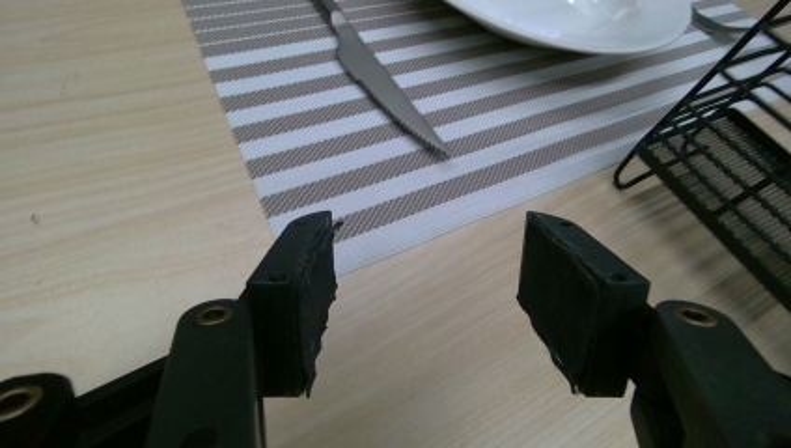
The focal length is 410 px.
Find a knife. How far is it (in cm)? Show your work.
Location: (381, 84)
Edges: (363, 91), (387, 72)
Apparent size = √((387 − 363)² + (91 − 72)²) = 31 px
Real size ≈ 1.8 cm
Distance = focal length × real size / apparent size = 410 × 1.8 / 31 = 23.8 cm
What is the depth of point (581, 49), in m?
0.223
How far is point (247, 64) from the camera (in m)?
0.225
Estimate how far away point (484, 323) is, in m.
0.169
